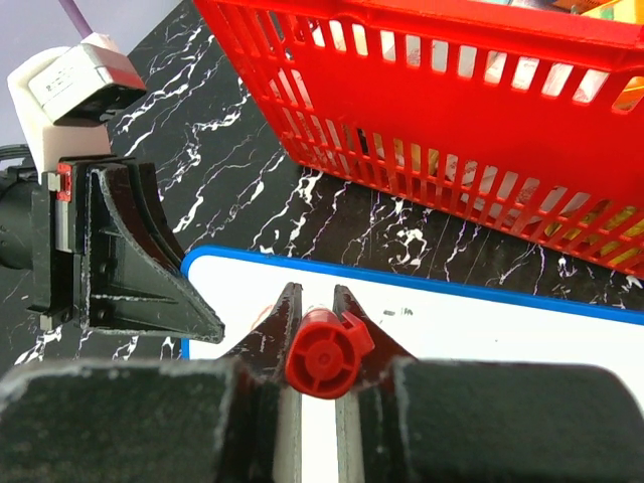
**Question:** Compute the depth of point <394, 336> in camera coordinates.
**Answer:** 22.4 centimeters.

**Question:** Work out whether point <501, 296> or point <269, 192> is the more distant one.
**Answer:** Point <269, 192>.

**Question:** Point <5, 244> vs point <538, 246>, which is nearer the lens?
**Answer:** Point <5, 244>.

